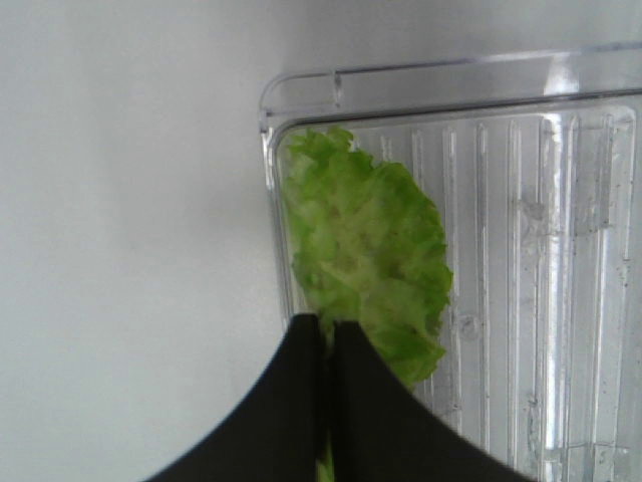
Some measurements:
1. The surface at (254, 414) is how far from the surface at (113, 328) (mm)? Tell me briefly.
Best guess: 129 millimetres.
2. So how far away from us is the surface at (281, 245) in this picture (mm)? Tell me briefly.
Depth: 181 millimetres.
3. Which lies at the greater depth: the surface at (353, 447) or the surface at (275, 154)? Answer in a sentence.
I think the surface at (275, 154).
4. Work out how far the surface at (254, 414) is from the camera's viewpoint. [mm] Tell me briefly.
About 76 millimetres.
5. How far into the scene is the surface at (257, 303), counting from the camera (mm)? Tell me briefly.
Around 186 millimetres.
6. Guess how far the surface at (113, 328) is from the lens. [mm] Answer in a sentence.
That's 186 millimetres.
7. From where this photo was taken, how far away is the surface at (222, 265) (mm)? Answer in a sentence.
That's 182 millimetres.
